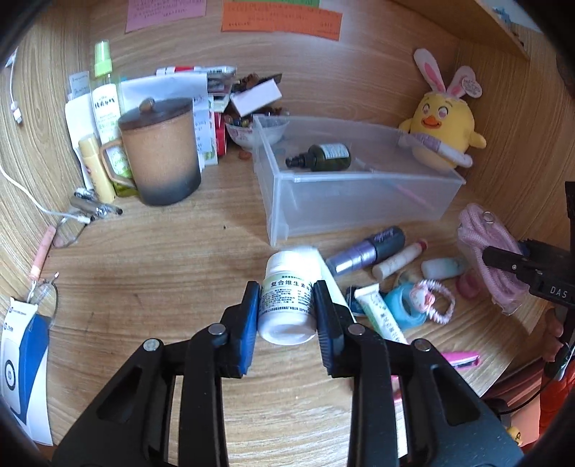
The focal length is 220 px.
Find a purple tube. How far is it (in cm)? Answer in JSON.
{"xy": [370, 247], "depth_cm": 19.0}
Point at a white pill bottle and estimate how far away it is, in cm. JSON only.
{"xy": [293, 266], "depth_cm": 11.7}
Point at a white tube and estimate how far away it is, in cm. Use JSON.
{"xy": [377, 312], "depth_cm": 15.0}
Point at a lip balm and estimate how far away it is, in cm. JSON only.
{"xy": [399, 259], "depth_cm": 19.5}
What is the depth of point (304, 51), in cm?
29.4
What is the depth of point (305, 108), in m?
0.377
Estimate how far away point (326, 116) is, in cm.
39.5
